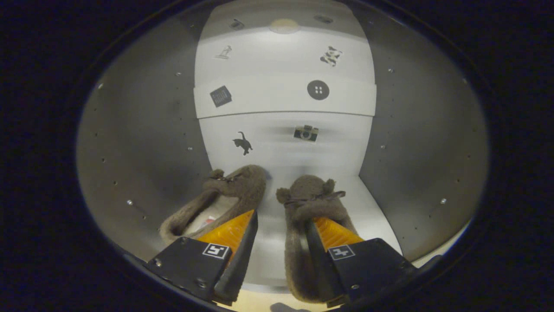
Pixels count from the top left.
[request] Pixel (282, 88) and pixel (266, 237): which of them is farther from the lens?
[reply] Pixel (282, 88).
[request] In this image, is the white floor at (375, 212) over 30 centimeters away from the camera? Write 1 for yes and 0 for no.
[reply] 0
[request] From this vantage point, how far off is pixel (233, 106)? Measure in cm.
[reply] 22.8 centimeters.
